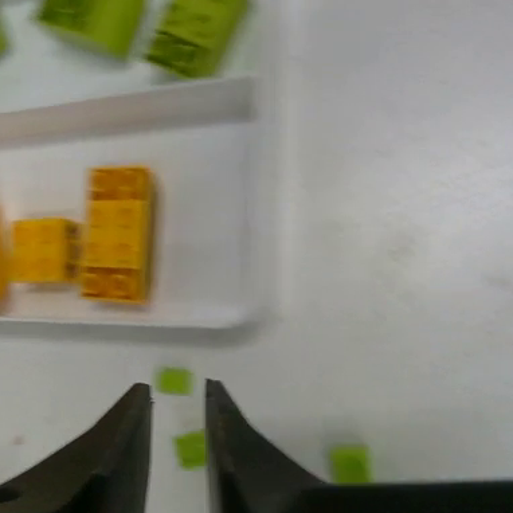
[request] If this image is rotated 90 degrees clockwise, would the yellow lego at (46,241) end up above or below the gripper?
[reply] Above
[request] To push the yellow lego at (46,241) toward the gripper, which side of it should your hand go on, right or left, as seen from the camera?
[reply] Left
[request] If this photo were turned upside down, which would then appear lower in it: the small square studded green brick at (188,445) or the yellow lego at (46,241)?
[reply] The yellow lego
